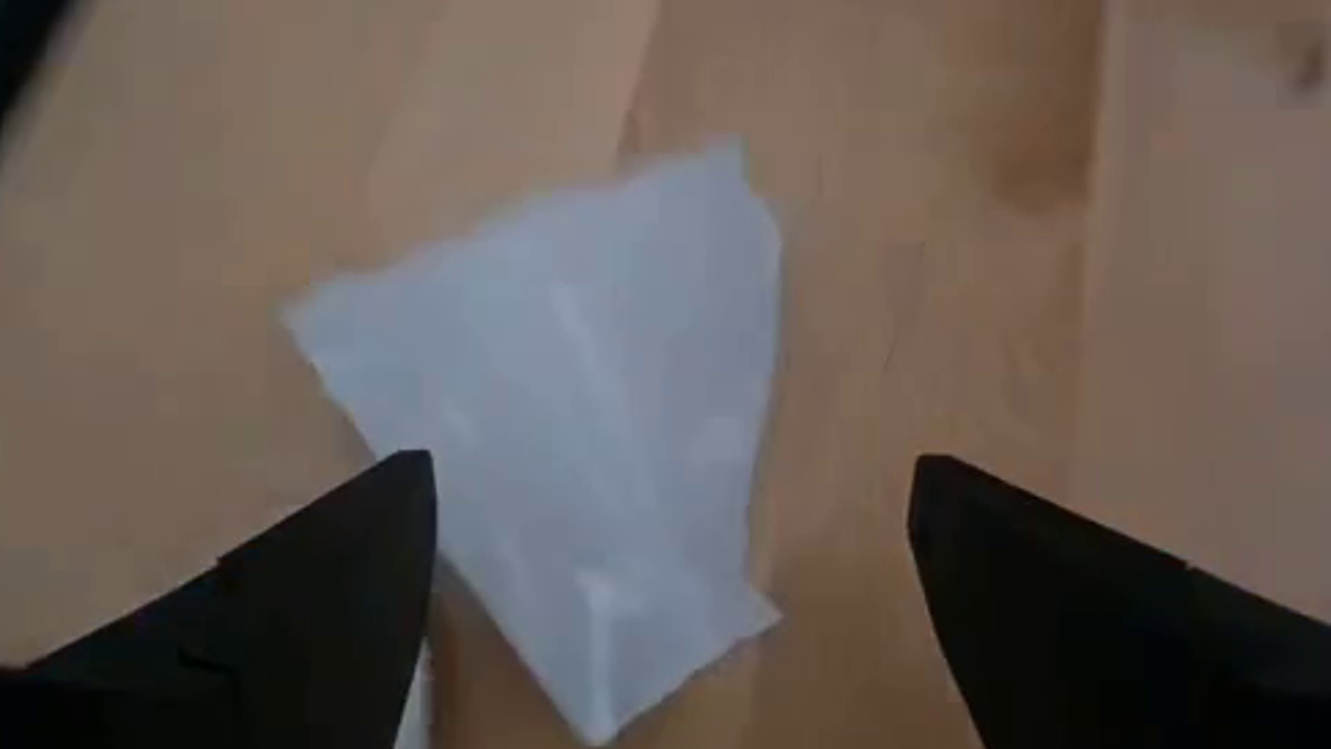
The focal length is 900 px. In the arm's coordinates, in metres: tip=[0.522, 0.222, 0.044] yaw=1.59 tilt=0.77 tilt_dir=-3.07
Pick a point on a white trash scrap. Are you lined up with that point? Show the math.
White trash scrap: pixel (574, 421)
Where the gripper would land if lowered vertically: (657, 549)
Error right in the picture: about -0.014 m
Error up in the picture: about 0.021 m
Picture right, in the arm's axes = (cos(yaw), sin(yaw)) = (cos(1.59), sin(1.59)) = (-0.019, 1.000)
Picture up, in the arm's axes = (-sin(yaw), cos(yaw)) = (-1.000, -0.019)
Move = error right * picture right + error up * picture up = -0.014 * (-0.019, 1.000) + 0.021 * (-1.000, -0.019) = (-0.021, -0.014) m
Target = tip + move = (0.522, 0.222) + (-0.021, -0.014) = (0.501, 0.208) m
Distance to move = sqrt((-0.021)^2 + (-0.014)^2) = 0.025 m
Lined up (within 0.02 m)? 0.025 >= 0.02, so no
